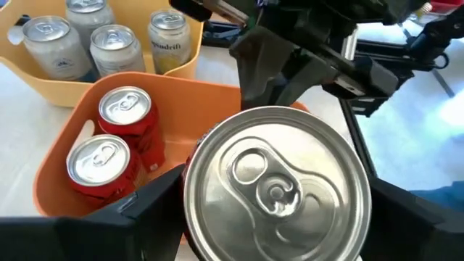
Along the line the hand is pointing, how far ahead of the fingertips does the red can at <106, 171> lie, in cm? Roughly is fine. 10 centimeters
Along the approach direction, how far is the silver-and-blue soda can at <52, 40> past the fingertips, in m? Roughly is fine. 0.24 meters
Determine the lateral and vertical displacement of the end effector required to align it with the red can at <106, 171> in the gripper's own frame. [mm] left 134 millimeters and down 57 millimeters
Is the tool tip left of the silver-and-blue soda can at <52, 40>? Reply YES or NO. NO
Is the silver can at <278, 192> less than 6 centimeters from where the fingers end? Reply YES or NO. YES
